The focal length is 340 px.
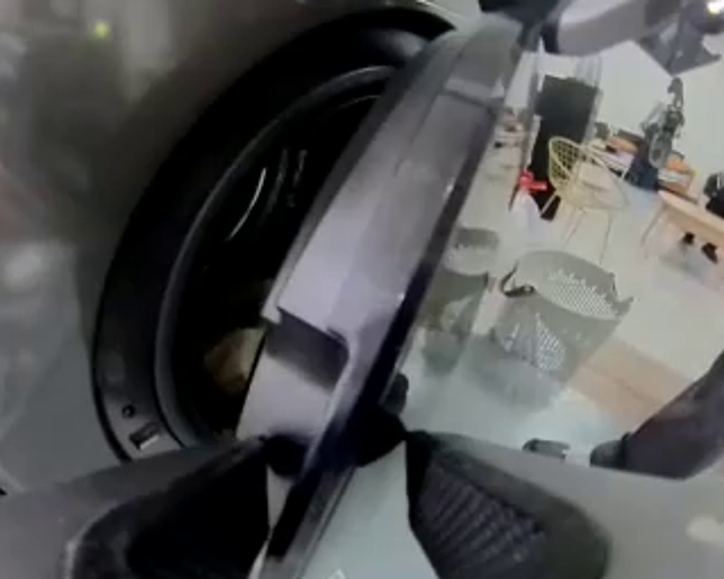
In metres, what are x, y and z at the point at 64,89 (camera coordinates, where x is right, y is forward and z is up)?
(-0.084, 0.067, 0.057)

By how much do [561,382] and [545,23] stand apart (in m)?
1.075

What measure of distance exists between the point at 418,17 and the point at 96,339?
23.7 cm

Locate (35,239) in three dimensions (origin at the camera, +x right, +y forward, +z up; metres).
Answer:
(-0.103, 0.080, 0.015)

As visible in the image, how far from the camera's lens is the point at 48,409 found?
10.9 centimetres

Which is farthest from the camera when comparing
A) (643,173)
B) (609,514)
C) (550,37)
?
(643,173)

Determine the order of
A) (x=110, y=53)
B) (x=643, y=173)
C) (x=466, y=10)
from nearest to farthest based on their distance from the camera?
1. (x=110, y=53)
2. (x=466, y=10)
3. (x=643, y=173)

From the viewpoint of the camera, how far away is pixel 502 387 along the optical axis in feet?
2.903

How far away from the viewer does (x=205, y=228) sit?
135 mm

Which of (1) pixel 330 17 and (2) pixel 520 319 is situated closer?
(1) pixel 330 17

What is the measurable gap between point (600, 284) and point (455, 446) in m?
1.119

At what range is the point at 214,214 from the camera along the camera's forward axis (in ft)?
0.443

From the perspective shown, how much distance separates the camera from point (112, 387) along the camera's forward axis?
0.134 metres

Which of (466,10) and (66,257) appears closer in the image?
(66,257)

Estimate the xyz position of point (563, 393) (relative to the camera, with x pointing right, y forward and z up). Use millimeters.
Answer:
(607, 942, -314)

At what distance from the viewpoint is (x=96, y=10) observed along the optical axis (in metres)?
0.061

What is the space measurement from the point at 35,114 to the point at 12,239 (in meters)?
0.040

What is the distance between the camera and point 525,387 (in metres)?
0.909

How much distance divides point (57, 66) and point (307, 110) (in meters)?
0.108

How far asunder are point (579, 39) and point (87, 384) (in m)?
0.262

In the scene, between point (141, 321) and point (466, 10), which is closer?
point (141, 321)

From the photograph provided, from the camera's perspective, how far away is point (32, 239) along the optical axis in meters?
0.080

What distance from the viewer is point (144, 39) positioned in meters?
0.077
